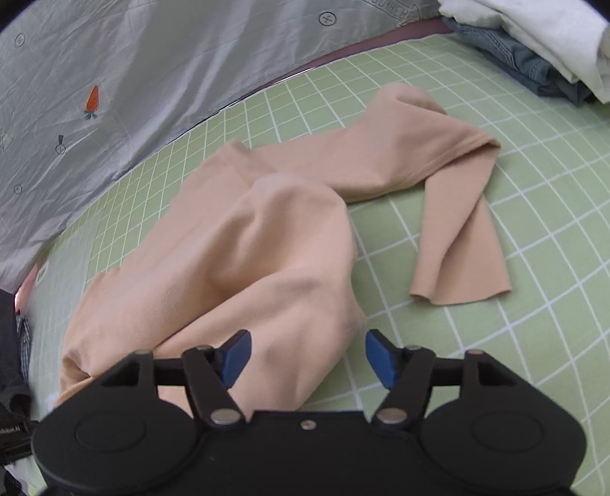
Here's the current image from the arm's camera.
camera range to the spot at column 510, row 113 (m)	0.230
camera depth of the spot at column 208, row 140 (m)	0.395
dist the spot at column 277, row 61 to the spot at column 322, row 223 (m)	0.393
